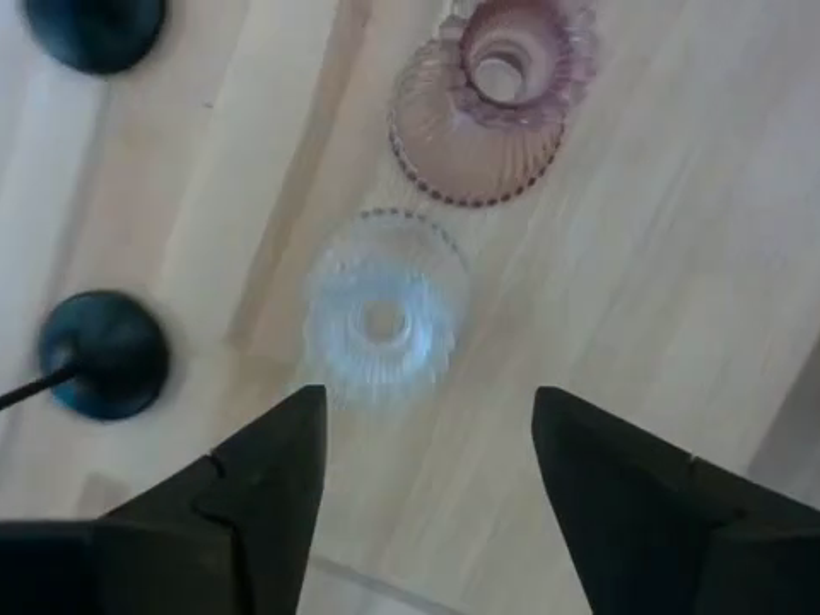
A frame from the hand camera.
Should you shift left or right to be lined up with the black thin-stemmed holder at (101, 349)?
left
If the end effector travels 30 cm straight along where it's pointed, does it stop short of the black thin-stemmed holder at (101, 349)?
No
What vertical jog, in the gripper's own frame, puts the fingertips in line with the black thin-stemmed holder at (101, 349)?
5.5 cm down
